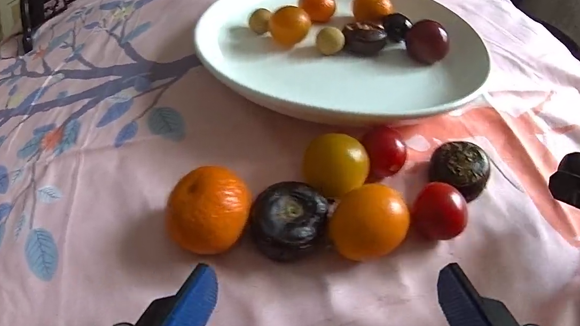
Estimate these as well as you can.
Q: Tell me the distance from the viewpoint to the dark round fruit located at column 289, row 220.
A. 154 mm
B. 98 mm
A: A.
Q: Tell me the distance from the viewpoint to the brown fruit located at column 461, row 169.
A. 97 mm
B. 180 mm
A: B.
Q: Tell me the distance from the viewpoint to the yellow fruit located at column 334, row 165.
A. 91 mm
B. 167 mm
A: B.
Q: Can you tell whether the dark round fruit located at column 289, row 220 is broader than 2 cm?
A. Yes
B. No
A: A.
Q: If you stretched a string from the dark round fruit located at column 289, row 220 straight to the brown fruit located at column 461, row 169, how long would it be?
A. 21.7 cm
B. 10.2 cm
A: B.
